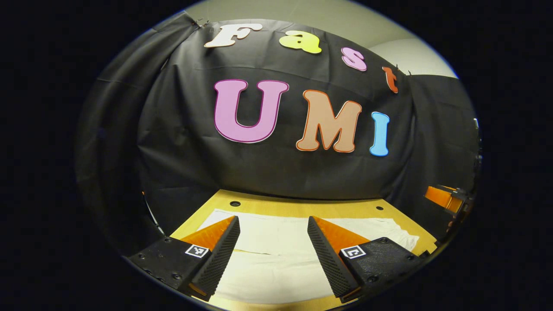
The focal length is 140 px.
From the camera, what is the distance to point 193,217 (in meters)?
0.40

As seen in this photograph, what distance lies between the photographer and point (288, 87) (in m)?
0.48

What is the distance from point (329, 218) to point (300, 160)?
306mm

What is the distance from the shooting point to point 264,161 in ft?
1.89

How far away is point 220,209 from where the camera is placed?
49.1 cm

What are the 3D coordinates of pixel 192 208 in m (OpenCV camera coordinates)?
(-0.429, 0.295, 0.574)

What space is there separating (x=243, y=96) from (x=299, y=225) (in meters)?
0.60

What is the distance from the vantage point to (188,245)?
0.215 ft

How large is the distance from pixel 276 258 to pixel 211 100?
676 millimetres

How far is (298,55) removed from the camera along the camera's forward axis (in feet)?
1.44

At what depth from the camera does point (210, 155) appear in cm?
56.2

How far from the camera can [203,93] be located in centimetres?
47.4

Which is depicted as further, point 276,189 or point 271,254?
point 276,189

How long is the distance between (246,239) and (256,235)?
40mm

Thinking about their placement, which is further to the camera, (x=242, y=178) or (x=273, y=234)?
(x=242, y=178)

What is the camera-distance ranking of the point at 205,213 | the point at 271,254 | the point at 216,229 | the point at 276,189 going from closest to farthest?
the point at 216,229 < the point at 271,254 < the point at 205,213 < the point at 276,189

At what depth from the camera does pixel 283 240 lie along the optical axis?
0.36 m

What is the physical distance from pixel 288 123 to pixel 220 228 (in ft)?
1.59

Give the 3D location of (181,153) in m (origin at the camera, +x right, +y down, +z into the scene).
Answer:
(-0.442, -0.021, 0.537)

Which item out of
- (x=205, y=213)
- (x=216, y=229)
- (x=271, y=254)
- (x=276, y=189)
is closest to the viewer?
(x=216, y=229)

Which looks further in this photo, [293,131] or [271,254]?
[293,131]

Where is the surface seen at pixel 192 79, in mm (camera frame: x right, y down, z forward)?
(-382, -407, 450)

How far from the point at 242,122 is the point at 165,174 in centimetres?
48.8
